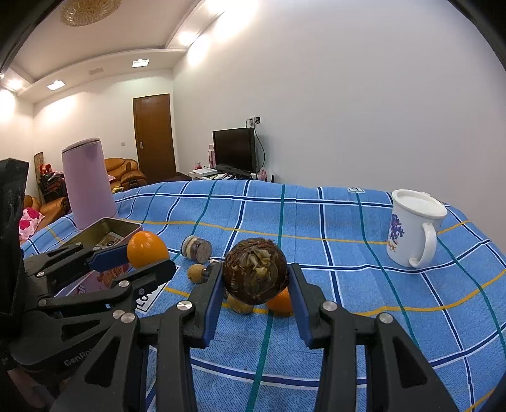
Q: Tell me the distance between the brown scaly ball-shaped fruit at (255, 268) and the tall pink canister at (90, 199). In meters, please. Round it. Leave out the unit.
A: 0.47
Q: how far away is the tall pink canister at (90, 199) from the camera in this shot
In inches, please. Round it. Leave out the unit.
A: 14
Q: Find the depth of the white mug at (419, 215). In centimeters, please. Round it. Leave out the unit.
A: 19
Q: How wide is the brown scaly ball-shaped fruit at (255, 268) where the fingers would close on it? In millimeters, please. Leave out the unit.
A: 38
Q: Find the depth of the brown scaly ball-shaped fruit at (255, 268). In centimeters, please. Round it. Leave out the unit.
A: 10
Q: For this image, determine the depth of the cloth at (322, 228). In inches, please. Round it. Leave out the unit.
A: 13
